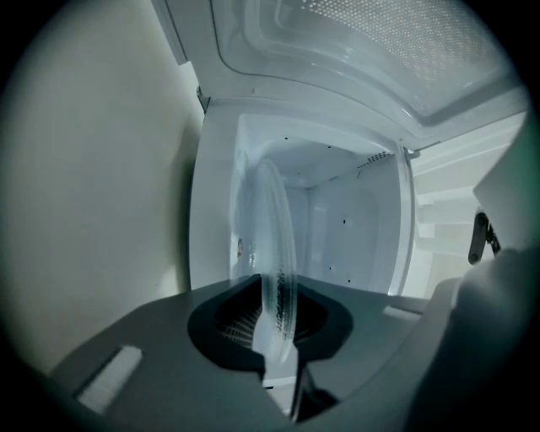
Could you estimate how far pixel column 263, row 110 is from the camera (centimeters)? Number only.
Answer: 8.3
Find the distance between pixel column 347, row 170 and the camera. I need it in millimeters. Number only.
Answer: 181
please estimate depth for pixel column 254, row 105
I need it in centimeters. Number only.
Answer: 8.0
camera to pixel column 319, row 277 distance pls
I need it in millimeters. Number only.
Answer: 280
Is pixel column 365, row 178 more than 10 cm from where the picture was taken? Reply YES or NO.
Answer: YES
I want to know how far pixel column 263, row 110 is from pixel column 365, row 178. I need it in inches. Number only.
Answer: 6.3
